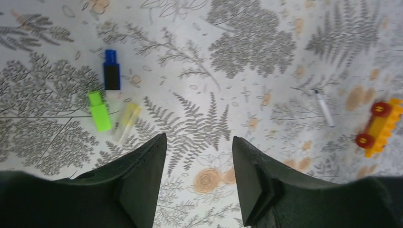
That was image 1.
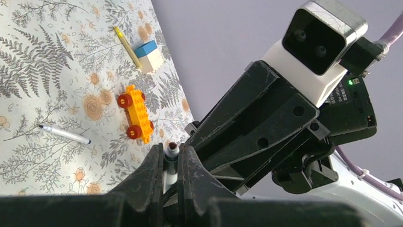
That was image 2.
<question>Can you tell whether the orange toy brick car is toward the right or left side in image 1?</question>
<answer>Right.</answer>
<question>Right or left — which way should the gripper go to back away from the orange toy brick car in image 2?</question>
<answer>Right.</answer>
